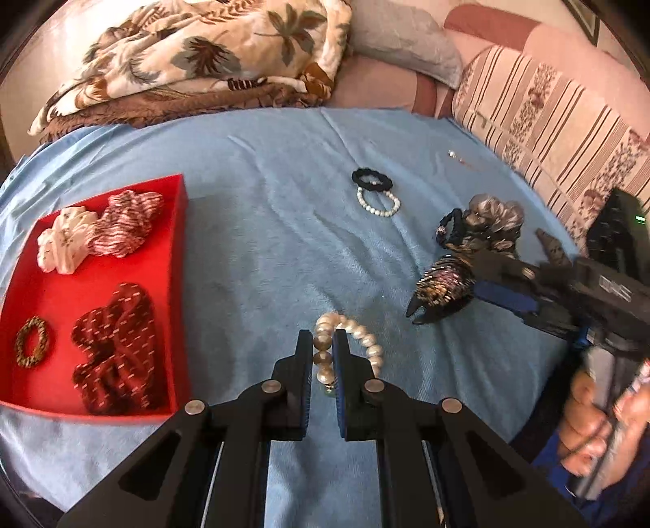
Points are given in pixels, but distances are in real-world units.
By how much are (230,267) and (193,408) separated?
156 mm

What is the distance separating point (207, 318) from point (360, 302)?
0.122m

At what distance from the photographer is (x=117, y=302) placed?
0.122 m

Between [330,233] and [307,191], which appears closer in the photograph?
[330,233]

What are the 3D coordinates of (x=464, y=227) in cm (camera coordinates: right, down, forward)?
(15.1, -4.9, 23.5)

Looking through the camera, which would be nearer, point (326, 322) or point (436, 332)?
point (326, 322)

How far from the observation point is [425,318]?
0.623 feet

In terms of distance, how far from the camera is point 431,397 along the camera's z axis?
0.524 feet

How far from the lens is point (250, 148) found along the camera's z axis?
329 mm

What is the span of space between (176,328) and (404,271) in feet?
0.660

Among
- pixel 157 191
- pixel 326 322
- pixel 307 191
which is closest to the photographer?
pixel 326 322

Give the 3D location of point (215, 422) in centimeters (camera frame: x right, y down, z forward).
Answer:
(-3.4, 4.7, 6.3)

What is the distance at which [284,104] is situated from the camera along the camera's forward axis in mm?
471

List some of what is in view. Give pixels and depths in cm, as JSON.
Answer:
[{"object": "blue bedspread", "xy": [264, 252], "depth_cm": 22.2}]

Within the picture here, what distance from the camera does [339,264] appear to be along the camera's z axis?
0.740 ft

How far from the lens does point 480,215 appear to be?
23.5 centimetres

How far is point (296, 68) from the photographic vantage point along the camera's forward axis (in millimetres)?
422

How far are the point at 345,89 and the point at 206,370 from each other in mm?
642
